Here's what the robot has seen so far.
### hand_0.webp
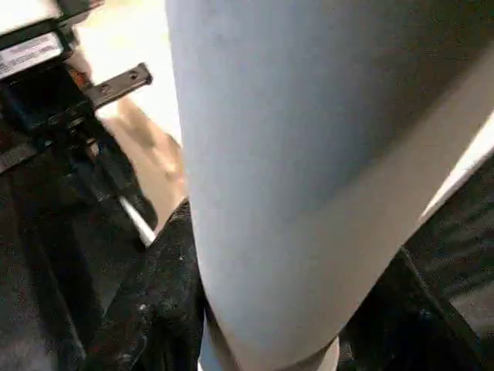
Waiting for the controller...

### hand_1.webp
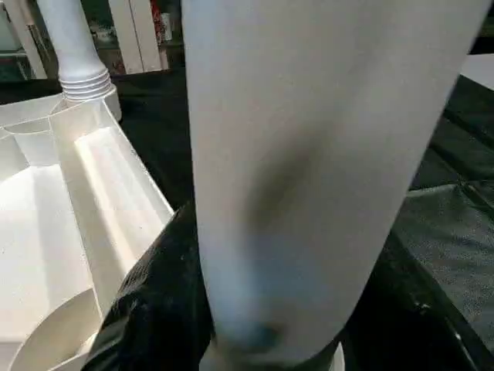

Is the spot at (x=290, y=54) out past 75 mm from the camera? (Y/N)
N

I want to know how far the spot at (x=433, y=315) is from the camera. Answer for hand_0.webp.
The spot at (x=433, y=315) has a depth from the camera of 63 mm.

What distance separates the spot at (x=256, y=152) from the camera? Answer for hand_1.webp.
From the lens, the spot at (x=256, y=152) is about 47 mm away.

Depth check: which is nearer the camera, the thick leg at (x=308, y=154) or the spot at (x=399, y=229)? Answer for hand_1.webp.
Depth-wise, of the thick leg at (x=308, y=154) and the spot at (x=399, y=229), the nearer is the thick leg at (x=308, y=154).

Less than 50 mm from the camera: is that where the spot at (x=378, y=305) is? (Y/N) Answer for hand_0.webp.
N

